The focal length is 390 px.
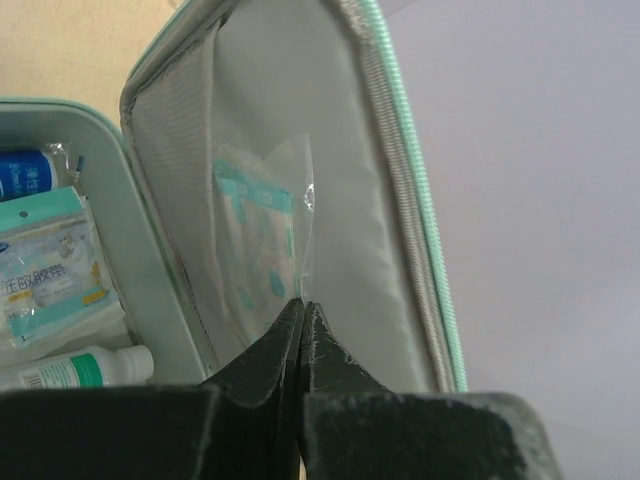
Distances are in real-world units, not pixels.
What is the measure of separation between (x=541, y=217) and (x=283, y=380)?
0.65m

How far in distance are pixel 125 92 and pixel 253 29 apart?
0.15m

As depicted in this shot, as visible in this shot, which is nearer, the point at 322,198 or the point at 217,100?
the point at 322,198

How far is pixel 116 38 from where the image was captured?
0.38 metres

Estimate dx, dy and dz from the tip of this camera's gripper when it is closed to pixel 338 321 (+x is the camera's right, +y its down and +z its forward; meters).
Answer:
(0.013, 0.009, 0.017)

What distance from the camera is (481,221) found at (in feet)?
2.19

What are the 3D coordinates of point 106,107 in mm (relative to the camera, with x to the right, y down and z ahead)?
(-203, -125, 356)

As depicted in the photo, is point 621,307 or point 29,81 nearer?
point 29,81

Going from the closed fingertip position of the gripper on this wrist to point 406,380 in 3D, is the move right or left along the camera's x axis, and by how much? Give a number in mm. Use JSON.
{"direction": "right", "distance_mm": 39}

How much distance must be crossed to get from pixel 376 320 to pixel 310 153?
0.07 meters

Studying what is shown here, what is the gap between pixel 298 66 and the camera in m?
0.14

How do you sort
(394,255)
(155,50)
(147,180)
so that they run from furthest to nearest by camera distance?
1. (147,180)
2. (155,50)
3. (394,255)

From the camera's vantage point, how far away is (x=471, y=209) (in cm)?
67.4

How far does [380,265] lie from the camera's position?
13.7 centimetres

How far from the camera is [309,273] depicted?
0.16m

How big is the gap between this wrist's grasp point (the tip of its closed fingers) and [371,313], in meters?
0.03

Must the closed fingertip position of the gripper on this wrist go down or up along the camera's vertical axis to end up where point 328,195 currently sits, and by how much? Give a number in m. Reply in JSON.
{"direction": "up", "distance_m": 0.042}

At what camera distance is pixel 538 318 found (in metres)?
0.64

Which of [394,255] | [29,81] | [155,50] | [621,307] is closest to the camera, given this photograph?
[394,255]

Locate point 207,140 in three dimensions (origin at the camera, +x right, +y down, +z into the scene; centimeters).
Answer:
(-5.9, -5.1, 19.3)

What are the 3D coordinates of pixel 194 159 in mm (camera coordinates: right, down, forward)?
(-72, -46, 212)

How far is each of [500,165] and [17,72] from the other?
2.064ft

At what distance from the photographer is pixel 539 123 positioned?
0.60 meters

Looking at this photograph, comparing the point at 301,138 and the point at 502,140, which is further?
the point at 502,140

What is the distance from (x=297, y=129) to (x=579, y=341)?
65.2cm

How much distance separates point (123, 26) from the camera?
384 mm

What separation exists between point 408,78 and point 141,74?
56.9 centimetres
